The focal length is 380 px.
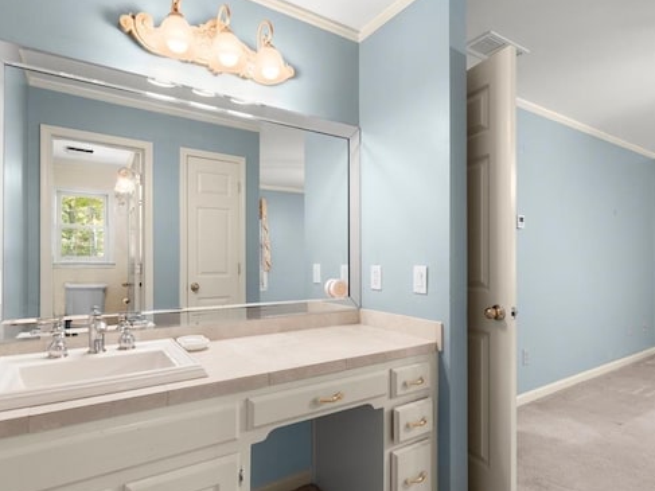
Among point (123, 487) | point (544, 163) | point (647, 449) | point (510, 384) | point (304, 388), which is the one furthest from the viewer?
point (544, 163)

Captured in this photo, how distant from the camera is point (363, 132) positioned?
215cm

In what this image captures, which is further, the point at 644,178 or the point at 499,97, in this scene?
the point at 644,178

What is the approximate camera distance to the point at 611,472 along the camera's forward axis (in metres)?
2.12

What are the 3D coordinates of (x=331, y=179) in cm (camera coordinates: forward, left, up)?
(219, -2, 38)

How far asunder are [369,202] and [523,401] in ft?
7.68

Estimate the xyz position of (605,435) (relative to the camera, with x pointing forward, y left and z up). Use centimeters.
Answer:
(259, -190, -130)

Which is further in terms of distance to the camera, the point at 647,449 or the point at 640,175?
the point at 640,175

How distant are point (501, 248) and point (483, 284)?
0.19 m

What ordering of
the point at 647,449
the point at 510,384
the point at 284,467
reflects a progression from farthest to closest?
the point at 647,449
the point at 284,467
the point at 510,384

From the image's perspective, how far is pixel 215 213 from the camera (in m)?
1.81

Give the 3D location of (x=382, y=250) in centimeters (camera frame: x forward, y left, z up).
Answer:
(200, -29, -3)

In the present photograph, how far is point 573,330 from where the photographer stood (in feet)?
11.9

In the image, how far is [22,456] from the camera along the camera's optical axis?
86cm

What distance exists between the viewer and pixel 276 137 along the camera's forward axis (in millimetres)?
1979

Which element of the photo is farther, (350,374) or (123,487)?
(350,374)

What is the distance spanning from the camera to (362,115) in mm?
2162

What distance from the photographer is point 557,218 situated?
11.5ft

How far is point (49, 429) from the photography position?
888 mm

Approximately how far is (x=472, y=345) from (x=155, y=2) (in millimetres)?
2062

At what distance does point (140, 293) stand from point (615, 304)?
15.6 feet

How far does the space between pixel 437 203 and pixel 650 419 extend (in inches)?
106

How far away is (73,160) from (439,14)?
1684 millimetres
